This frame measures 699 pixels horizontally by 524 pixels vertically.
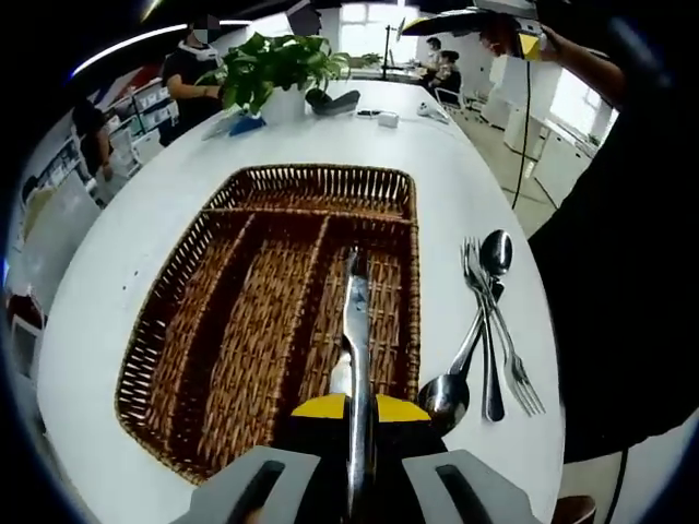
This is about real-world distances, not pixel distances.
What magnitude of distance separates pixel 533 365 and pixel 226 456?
11.92 inches

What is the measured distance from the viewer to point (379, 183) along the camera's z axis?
11.00 inches

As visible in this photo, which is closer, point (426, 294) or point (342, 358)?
point (342, 358)

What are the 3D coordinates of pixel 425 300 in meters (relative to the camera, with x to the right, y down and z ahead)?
(0.062, 0.018, 0.222)

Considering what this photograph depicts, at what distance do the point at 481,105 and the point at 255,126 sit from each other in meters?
4.67

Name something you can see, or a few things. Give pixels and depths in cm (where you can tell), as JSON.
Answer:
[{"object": "potted green plant", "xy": [280, 70]}, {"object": "brown wicker cutlery tray", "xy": [197, 284], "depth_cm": 21.6}, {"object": "steel knife", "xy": [353, 317]}]

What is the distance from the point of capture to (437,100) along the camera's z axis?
1942 millimetres

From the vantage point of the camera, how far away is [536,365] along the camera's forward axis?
18.1cm

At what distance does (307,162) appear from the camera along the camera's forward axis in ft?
1.23

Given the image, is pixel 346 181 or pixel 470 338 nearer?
pixel 470 338

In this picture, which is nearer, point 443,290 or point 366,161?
point 443,290

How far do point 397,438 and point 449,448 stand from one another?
0.13 m

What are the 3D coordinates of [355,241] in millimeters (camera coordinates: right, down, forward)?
(-7, -42, 239)

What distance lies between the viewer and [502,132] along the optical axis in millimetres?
2922

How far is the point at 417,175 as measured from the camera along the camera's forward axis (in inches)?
14.03

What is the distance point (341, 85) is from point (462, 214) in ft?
4.25

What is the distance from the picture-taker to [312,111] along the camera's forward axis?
1.927 ft

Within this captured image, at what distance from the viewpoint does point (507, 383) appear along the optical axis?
0.567 feet
